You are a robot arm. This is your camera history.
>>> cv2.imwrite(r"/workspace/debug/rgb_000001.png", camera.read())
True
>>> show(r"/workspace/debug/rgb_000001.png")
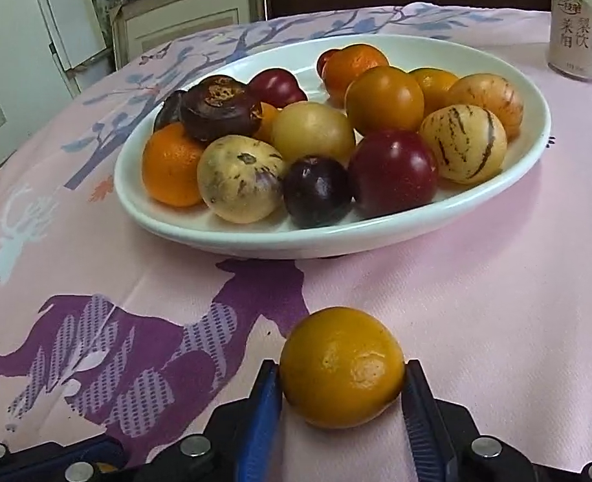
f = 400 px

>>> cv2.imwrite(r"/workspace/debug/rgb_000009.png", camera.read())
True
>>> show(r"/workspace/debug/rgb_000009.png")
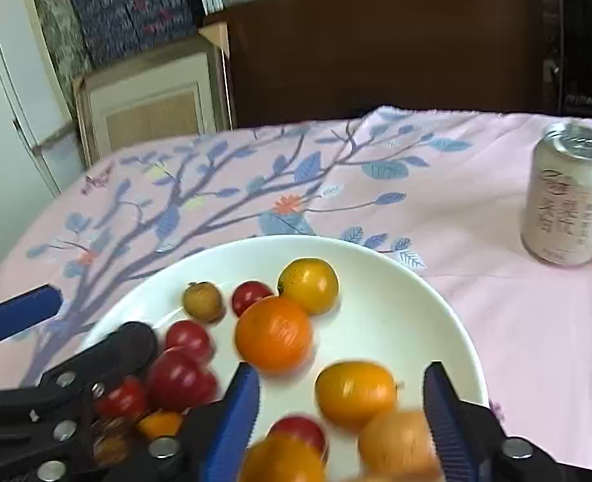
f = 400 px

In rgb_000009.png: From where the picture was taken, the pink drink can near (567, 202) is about 8.3 inches away.
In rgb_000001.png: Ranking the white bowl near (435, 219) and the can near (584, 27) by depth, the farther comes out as the can.
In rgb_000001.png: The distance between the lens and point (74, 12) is 44.5 inches.
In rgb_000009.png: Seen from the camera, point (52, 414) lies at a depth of 4.1 inches.
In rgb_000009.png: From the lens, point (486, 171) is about 13.6 inches away.
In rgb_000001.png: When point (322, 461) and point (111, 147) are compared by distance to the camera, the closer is point (322, 461).
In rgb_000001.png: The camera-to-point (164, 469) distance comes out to 2.8 inches.
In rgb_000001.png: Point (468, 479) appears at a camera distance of 2.6 inches.
